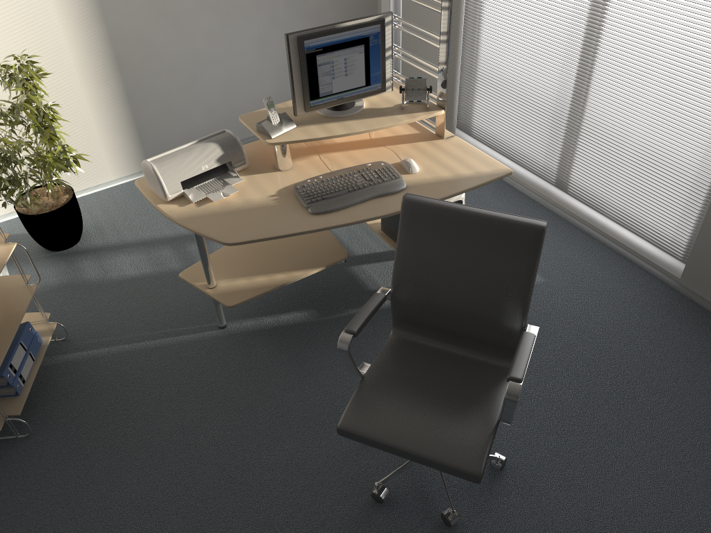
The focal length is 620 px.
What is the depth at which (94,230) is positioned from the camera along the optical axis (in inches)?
150

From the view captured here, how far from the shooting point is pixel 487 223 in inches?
79.1

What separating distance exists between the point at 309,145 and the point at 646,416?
1.96 meters

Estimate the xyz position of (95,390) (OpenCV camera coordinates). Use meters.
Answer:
(-1.20, 0.57, 2.85)

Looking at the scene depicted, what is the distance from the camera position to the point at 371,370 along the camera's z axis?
219 centimetres

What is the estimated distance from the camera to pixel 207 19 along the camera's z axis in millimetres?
3977

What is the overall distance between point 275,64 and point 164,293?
1.97m

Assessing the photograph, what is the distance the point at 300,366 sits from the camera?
2916mm

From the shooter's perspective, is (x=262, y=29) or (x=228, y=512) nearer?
(x=228, y=512)

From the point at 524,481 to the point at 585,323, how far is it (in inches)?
38.2

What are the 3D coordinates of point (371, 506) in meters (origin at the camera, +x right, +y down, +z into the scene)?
(0.06, 0.92, 2.36)

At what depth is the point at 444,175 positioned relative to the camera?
2.78 meters

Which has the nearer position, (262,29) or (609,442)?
(609,442)

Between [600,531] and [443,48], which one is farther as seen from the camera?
[443,48]

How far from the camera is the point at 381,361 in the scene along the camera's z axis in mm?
2238

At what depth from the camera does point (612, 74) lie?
316cm

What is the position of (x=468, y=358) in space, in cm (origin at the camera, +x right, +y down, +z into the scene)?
(41, 34, 226)

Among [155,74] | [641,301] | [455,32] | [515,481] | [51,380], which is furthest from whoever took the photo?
[155,74]

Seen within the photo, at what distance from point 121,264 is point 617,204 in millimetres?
2841

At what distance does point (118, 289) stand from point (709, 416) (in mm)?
2960

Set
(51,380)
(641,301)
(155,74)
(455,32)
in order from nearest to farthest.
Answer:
1. (455,32)
2. (51,380)
3. (641,301)
4. (155,74)

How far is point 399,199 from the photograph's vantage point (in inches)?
104

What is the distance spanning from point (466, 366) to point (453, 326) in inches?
6.2
